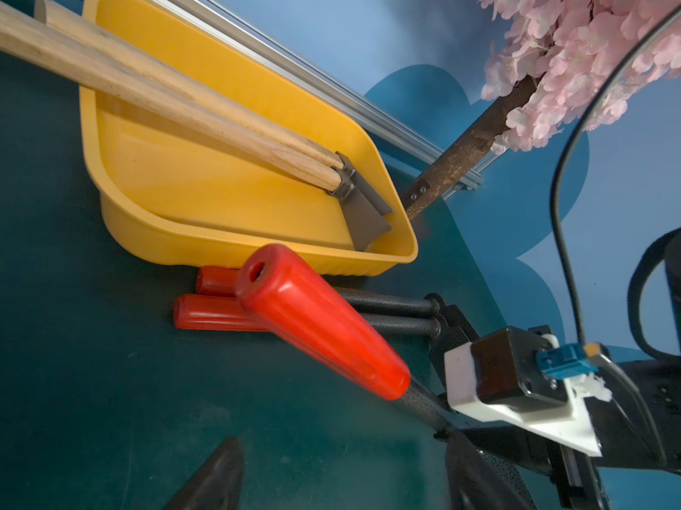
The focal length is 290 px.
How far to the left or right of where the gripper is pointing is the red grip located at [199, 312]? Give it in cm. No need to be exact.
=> left by 11cm
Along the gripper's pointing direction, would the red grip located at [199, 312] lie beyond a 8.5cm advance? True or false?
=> true
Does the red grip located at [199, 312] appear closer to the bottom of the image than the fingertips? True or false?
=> false
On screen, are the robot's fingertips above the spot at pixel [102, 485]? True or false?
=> true
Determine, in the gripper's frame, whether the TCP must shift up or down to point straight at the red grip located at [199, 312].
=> down
